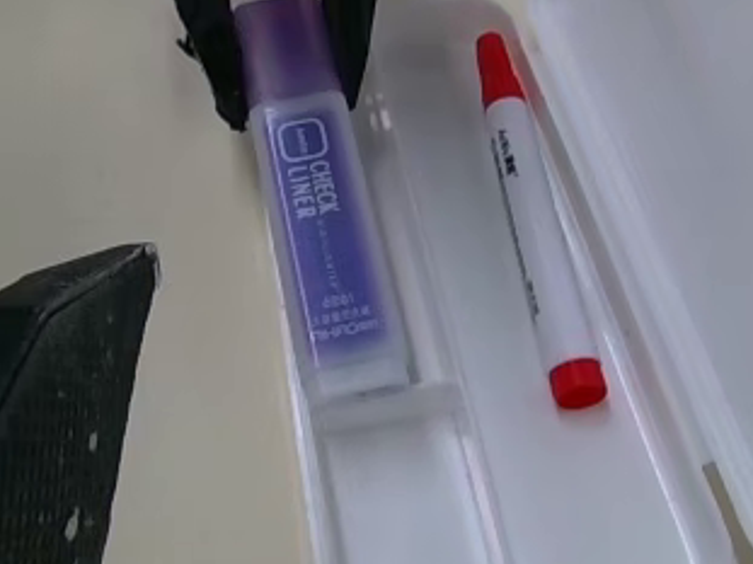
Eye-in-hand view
1. To list the red marker seen at 565,340 after the lid seen at 742,90 when naming things across the image from one edge to the other, which edge, left or right, do you begin at?
Right.
2. From the camera's view, which side of the lid seen at 742,90 should you push, left or right, to slide it away from the purple marker seen at 345,320?
Left.
3. From the viewpoint of someone looking back toward the camera, is the red marker seen at 565,340 left of the purple marker seen at 345,320?
Yes.
